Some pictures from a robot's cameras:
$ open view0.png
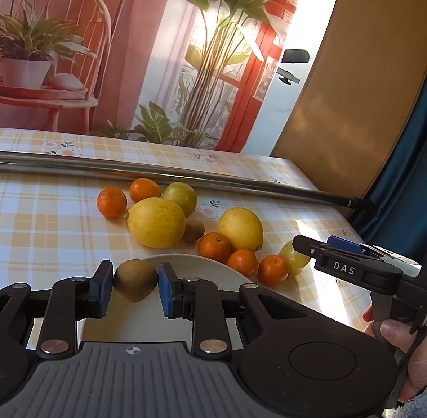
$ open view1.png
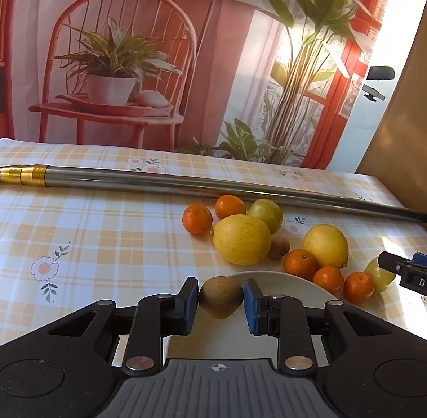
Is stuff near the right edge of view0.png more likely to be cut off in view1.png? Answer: yes
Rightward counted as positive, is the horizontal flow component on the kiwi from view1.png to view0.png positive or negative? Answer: negative
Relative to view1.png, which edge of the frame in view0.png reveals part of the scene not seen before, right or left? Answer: right
